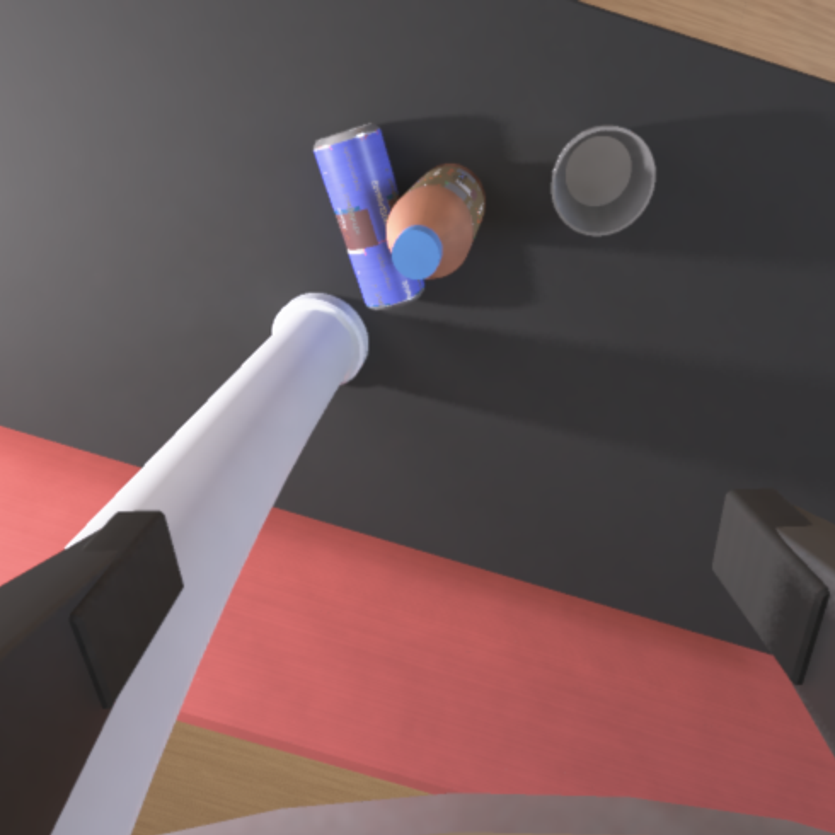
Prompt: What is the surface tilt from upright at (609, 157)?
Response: 90°.

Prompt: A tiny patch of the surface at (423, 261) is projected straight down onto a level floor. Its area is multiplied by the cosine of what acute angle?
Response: 0°.

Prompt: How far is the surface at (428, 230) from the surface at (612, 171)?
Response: 0.191 metres.

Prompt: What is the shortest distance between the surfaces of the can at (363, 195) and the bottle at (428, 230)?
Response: 0.006 metres.

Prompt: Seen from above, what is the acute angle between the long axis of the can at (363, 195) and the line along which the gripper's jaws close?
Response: 77°.

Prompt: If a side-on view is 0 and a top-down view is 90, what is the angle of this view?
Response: 58°.

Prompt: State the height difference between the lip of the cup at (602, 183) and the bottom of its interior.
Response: 0.050 metres.

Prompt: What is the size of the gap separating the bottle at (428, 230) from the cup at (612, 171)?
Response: 0.054 metres.

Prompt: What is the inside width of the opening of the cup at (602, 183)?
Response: 0.068 metres.

